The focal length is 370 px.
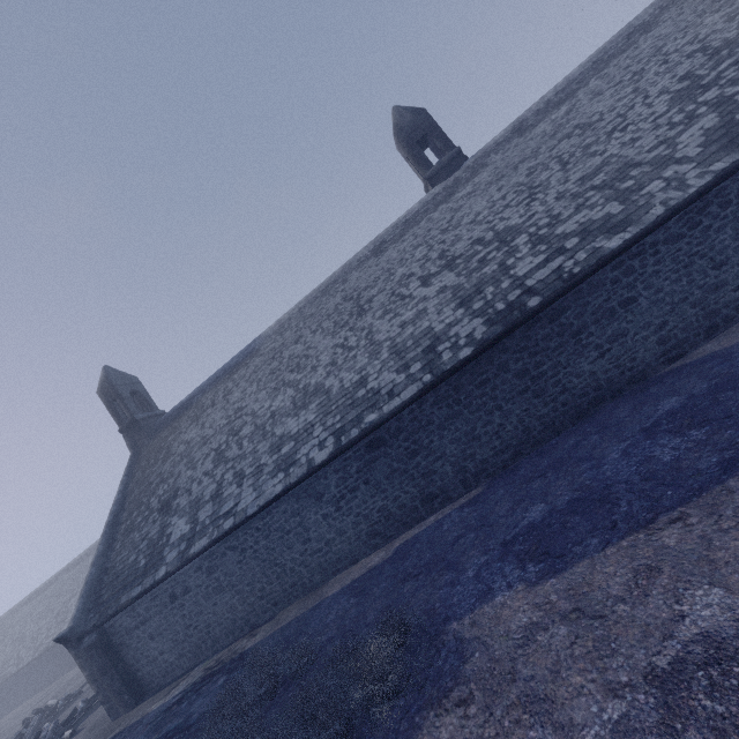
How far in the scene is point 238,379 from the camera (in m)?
16.3

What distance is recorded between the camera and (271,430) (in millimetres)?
12492

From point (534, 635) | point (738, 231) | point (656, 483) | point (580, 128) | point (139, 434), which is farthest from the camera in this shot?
point (139, 434)

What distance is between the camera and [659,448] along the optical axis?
5.99 meters

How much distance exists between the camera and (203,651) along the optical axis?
1158 centimetres

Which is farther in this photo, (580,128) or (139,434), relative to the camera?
(139,434)

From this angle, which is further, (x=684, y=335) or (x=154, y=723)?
(x=154, y=723)

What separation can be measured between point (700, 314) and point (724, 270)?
1045 millimetres

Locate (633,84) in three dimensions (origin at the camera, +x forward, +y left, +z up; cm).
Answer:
(1176, -840, 906)

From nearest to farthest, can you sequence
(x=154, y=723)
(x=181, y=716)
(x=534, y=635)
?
1. (x=534, y=635)
2. (x=181, y=716)
3. (x=154, y=723)

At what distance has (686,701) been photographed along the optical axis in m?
2.90

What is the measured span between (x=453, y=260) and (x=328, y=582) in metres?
10.4

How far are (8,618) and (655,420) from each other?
215ft

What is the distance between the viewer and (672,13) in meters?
12.8

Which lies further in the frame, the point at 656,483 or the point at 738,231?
the point at 738,231

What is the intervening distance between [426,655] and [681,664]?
3211 millimetres

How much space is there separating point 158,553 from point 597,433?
535 inches

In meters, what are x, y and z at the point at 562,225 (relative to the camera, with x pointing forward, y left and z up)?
(9.89, -5.18, 3.85)

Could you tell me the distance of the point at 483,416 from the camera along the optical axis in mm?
9422

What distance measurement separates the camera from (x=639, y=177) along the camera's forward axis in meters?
9.30

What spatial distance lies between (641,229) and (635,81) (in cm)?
735

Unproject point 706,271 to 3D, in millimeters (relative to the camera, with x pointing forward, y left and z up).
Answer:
(8250, -7515, 2179)

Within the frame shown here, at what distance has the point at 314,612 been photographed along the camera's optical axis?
921 cm
